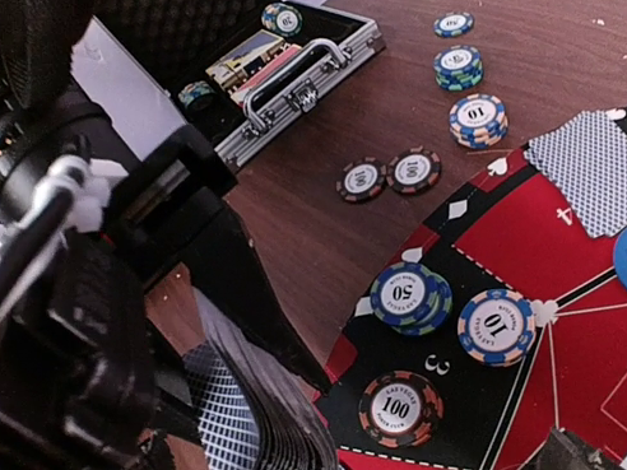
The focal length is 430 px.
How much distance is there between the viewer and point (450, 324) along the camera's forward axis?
22.6cm

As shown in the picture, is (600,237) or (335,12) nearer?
(600,237)

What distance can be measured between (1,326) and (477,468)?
20.4cm

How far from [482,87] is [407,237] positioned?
0.473 ft

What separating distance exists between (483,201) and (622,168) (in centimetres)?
9.3

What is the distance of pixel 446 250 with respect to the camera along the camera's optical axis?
251mm

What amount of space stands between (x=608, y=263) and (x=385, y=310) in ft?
0.42

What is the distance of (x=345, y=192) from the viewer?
1.034 ft

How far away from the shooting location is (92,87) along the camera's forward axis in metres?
0.48

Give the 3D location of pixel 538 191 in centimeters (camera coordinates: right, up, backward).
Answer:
(13.7, 2.7, -23.9)

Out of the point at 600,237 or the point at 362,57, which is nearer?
the point at 600,237

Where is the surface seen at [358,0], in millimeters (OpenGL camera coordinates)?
(52, 294, -487)

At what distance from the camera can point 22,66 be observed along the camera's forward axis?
0.363 ft

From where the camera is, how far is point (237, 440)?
0.368 ft

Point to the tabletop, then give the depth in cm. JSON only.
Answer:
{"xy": [553, 10], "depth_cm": 32.0}

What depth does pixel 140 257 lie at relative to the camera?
0.395ft

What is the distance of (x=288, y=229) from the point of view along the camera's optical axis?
0.33 metres

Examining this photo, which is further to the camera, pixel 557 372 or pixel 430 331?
pixel 430 331
